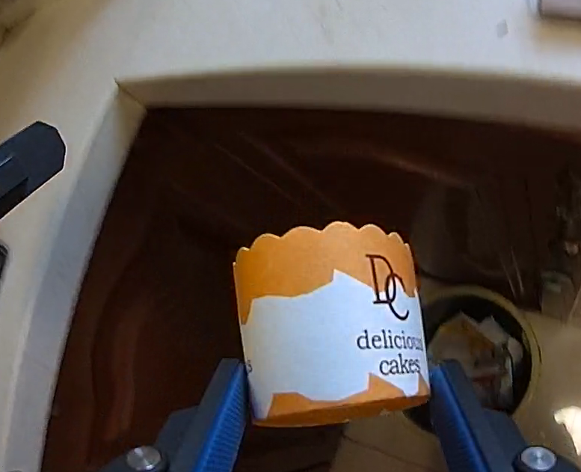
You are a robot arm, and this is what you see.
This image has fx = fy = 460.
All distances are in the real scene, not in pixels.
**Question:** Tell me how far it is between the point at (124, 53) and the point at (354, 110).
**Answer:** It comes to 205 mm.

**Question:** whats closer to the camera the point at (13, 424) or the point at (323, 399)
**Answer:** Looks like the point at (323, 399).

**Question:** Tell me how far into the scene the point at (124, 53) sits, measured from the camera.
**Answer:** The camera is 338 mm from the point at (124, 53).

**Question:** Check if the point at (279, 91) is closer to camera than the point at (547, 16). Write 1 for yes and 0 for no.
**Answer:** 0

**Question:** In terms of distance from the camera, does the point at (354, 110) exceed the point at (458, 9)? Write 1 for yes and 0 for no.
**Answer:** 1

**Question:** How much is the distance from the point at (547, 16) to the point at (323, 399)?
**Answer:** It's about 179 mm.

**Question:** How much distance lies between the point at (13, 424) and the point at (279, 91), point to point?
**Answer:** Best guess: 313 mm.

